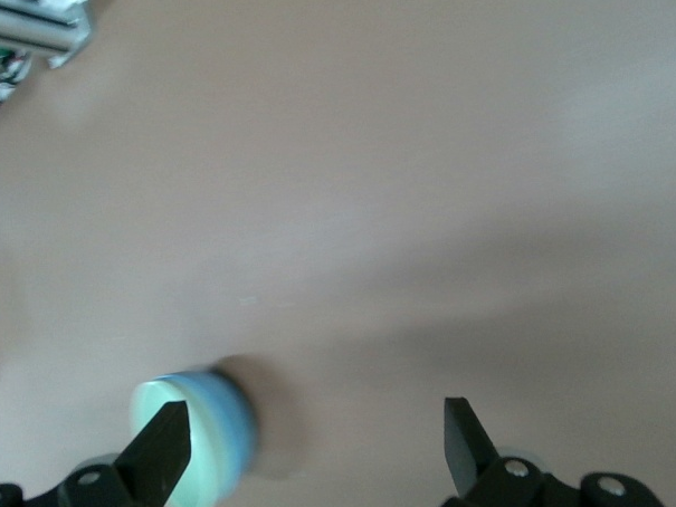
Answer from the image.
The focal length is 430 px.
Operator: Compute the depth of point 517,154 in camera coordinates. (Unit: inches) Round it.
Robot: 11 inches.
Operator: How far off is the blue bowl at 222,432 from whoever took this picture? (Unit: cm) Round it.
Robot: 40 centimetres.
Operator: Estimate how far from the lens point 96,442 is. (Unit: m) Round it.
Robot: 0.63 metres.
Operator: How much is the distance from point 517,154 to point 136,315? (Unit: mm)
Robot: 462 millimetres.
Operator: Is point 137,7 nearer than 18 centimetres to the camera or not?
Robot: Nope.
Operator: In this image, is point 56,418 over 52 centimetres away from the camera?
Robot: Yep.
